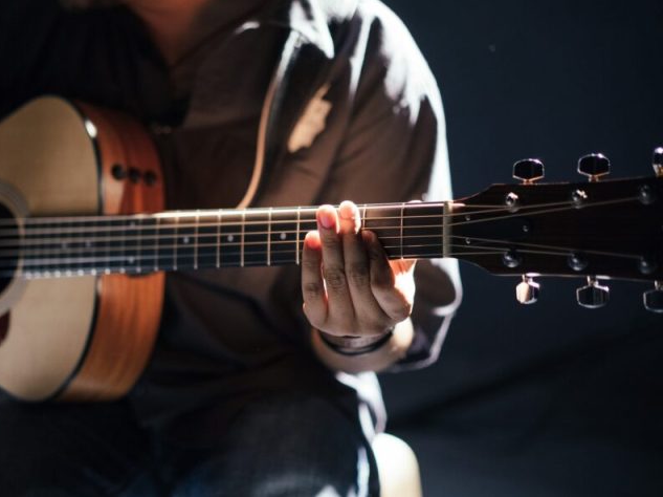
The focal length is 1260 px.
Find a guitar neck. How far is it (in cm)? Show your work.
Pixel: (211, 240)
Opposite edges: (22, 250), (443, 228)
Span in the image = √((443 − 22)² + (250 − 228)²) = 422 px
Physical span ≈ 37.6 cm
Depth = focal length × physical span / span in the image = 1260 × 37.6 / 422 = 112.3 cm
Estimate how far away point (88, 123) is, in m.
1.211
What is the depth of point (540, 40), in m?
1.281
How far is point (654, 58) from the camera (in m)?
1.233
